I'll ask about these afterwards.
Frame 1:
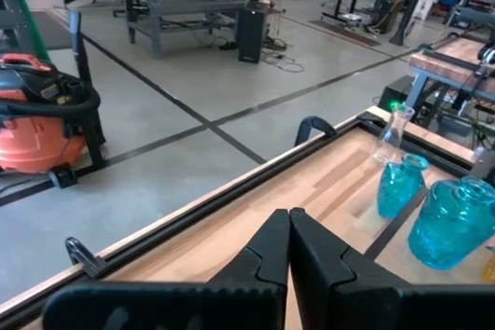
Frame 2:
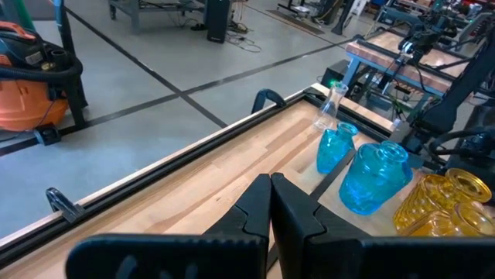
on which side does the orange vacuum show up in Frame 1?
left

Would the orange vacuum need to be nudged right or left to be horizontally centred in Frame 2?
right

